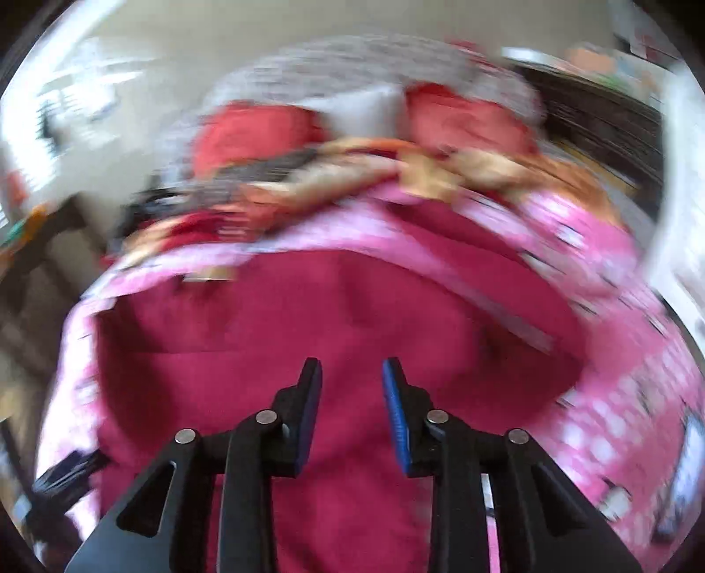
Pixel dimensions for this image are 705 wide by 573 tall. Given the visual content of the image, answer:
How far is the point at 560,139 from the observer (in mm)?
709

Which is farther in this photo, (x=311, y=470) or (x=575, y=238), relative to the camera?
(x=575, y=238)

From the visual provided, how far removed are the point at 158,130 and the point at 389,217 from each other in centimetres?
130.1

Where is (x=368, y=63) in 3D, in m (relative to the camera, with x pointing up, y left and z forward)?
(0.684, -0.044, 0.577)

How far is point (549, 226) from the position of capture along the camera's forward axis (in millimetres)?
343

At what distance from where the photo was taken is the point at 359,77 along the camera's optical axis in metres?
0.601

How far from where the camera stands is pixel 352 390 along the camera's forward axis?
186mm

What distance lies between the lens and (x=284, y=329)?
21.5 cm

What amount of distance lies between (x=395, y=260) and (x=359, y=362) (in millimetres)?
99

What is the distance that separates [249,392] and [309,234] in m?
0.175

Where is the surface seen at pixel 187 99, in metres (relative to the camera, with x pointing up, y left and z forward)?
(0.851, 0.715, 0.774)

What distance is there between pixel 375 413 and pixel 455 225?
0.595ft

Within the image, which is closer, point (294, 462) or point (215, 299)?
point (294, 462)

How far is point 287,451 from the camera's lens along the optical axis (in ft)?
0.221

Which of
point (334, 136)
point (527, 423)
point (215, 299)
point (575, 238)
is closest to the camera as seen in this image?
point (527, 423)

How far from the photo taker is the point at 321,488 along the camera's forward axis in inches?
6.01

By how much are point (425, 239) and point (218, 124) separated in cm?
74.8

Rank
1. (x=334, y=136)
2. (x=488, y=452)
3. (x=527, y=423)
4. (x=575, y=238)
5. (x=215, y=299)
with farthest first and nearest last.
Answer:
1. (x=334, y=136)
2. (x=575, y=238)
3. (x=215, y=299)
4. (x=527, y=423)
5. (x=488, y=452)

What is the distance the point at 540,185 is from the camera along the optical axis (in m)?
0.333

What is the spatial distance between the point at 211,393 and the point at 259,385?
1.87 inches

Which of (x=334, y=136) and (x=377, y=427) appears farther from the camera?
(x=334, y=136)

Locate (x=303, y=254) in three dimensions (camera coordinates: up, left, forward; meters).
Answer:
(0.038, 0.045, 0.241)

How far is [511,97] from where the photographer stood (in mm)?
609
